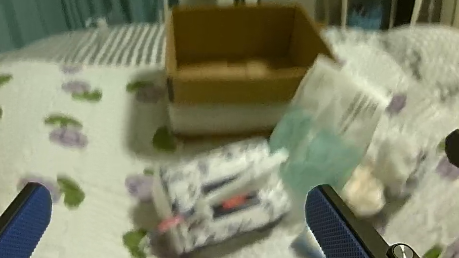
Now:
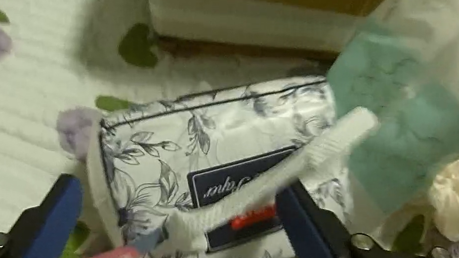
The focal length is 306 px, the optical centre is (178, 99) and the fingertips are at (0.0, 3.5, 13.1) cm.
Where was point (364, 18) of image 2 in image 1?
[289, 104]
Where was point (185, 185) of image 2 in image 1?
[199, 190]
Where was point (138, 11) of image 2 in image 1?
[160, 119]
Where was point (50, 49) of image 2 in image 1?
[112, 143]
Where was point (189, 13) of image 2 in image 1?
[192, 118]
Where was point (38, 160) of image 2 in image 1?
[118, 201]
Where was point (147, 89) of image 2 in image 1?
[171, 163]
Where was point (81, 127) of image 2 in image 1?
[139, 184]
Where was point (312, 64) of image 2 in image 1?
[261, 136]
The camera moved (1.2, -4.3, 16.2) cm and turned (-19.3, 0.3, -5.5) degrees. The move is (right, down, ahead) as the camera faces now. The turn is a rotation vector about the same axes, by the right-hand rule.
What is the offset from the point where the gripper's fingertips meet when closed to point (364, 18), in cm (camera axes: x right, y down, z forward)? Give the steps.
Match in image 1: (289, 104)
Lens distortion: too large to triangulate
Estimated depth ≈ 18.3 cm
Right of the camera ≈ 13.3 cm
Down from the camera ≈ -5.8 cm
From the fingertips = (right, down, depth) - fingertips = (13.3, -5.8, 18.3) - (0.0, 3.5, 13.1) = (13.3, -9.3, 5.2) cm
Between the fingers? no
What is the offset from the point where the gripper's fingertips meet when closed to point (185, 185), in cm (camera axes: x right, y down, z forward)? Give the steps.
Match in image 1: (199, 190)
Lens distortion: small
Without the rotation = (199, 190) rotated by (19.3, -0.3, 5.5) degrees = (193, 86)
Disparity in y = 86 - 185 = -99 px
Pixels from centre = 86 - 99 = -13 px
Depth = (focal length · move down - pixels from centre · move ahead) / disparity = (306 · (-4.3) - (-13) · 16.2) / (-99) = (-1315.8 - (-210.6)) / (-99) = -1105.2 / (-99) = 11.2 cm
Right of the camera = (x - centre x) · depth / focal length = (185 - 178) · 11.2 / 306 = 0.3 cm
Down from the camera = (y - centre y) · depth / focal length = (185 - 99) · 11.2 / 306 = 3.1 cm
From the fingertips = (right, down, depth) - fingertips = (0.3, 3.1, 11.2) - (0.0, 3.5, 13.1) = (0.3, -0.4, -1.9) cm
Between the fingers? yes
